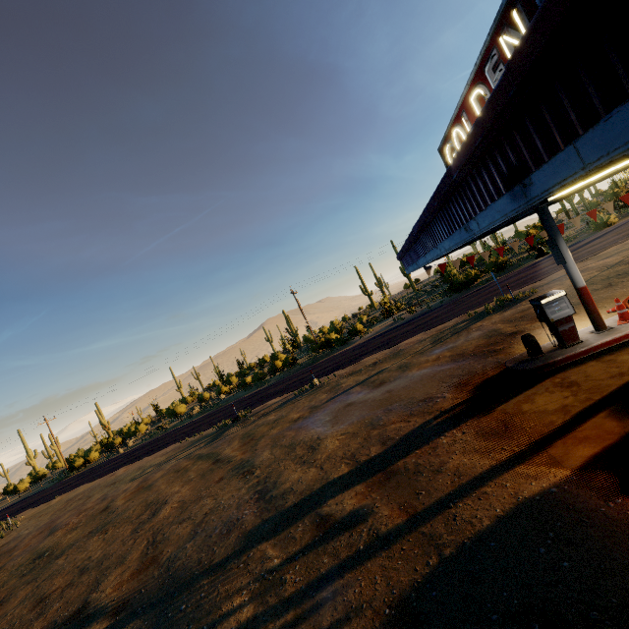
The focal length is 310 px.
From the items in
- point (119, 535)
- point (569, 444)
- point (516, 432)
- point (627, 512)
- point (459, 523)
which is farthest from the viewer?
point (119, 535)

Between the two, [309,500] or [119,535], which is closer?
[309,500]

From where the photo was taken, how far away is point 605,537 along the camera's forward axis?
12.6ft

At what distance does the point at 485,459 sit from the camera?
20.5 ft

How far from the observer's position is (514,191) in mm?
2605

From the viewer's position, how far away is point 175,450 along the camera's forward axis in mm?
22156

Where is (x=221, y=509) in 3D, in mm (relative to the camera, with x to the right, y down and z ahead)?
(-2865, 6019, 9703)

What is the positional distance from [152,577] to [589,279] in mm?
19547

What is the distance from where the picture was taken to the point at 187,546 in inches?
335

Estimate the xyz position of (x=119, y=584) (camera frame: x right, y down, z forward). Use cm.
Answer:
(-522, 722, 841)

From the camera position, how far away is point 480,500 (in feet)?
17.3

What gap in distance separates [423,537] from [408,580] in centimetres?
76

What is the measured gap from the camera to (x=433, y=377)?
471 inches

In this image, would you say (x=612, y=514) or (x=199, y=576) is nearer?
(x=612, y=514)

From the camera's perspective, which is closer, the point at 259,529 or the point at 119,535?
the point at 259,529

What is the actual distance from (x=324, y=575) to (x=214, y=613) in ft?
7.29

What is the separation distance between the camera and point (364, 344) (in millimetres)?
27141

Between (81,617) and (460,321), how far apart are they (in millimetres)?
18965

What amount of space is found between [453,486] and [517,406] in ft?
9.71

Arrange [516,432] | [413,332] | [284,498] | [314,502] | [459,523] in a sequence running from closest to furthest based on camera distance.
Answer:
[459,523] → [516,432] → [314,502] → [284,498] → [413,332]

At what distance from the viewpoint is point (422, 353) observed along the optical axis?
52.0 ft

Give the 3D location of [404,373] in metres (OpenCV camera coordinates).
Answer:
(4.03, 2.66, 14.08)

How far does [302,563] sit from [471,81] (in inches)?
384
